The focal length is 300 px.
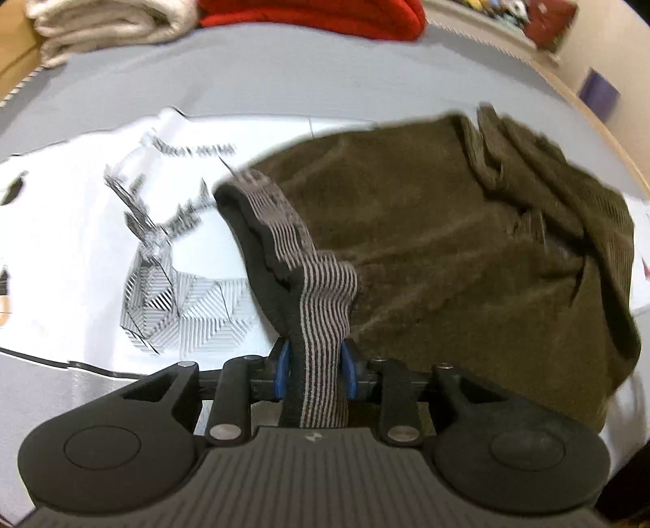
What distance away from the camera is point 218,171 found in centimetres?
31.4

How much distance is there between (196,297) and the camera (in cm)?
24.1

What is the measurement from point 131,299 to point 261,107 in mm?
315

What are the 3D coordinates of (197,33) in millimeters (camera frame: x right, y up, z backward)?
(-297, 586, -523)

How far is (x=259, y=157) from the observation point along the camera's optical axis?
310 mm

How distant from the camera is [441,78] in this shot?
21.39 inches

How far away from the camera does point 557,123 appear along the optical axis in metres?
0.615

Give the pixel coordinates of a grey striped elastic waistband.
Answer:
[321, 308]

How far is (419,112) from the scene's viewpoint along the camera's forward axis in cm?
44.1

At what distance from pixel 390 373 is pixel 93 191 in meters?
0.358

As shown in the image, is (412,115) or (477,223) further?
(412,115)

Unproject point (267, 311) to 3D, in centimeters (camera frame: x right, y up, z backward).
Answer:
(-3.6, -2.7, -21.2)

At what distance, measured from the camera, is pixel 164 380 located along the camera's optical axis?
8.6 centimetres

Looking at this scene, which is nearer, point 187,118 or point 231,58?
point 187,118

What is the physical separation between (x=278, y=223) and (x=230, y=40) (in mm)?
579

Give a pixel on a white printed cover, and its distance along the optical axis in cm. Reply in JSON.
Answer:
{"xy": [101, 264], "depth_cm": 23.4}

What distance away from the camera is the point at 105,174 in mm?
285

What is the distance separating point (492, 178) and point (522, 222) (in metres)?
0.066

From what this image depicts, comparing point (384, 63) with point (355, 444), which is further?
point (384, 63)
